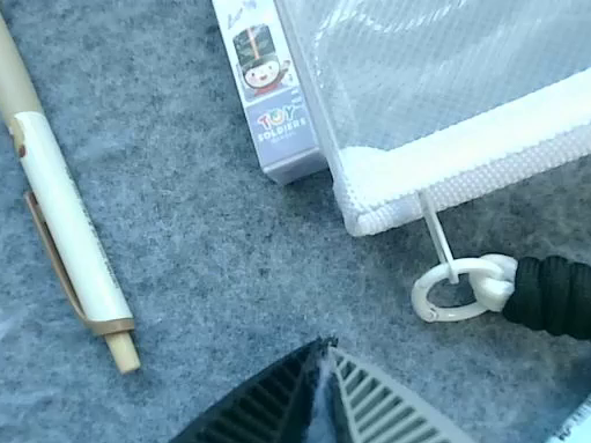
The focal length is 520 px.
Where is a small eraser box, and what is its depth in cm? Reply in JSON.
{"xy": [271, 94], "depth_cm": 13.1}
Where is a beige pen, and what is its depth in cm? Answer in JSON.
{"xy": [54, 208], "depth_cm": 14.4}
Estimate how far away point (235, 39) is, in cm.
13.4
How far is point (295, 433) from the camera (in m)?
0.111
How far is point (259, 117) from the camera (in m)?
0.131
